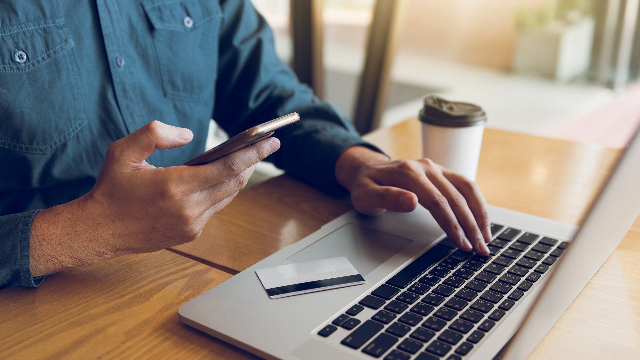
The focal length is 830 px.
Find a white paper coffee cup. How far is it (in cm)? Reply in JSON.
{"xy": [452, 134], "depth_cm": 91.3}
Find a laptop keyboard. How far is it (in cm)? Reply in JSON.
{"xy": [447, 298], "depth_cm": 68.7}
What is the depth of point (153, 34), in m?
1.030
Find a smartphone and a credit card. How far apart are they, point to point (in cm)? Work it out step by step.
Smartphone: pixel (246, 139), depth ~ 66.4 cm
Credit card: pixel (309, 277), depth ~ 72.4 cm
Difference in the image plane ~ 12.7 cm
Depth difference = 72.4 - 66.4 = 6.0 cm
Total distance = sqrt(difference in the image plane**2 + depth difference**2) = sqrt(12.7**2 + 6.0**2) = 14.0 cm
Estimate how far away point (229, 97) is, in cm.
116.2
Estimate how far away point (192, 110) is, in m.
1.094
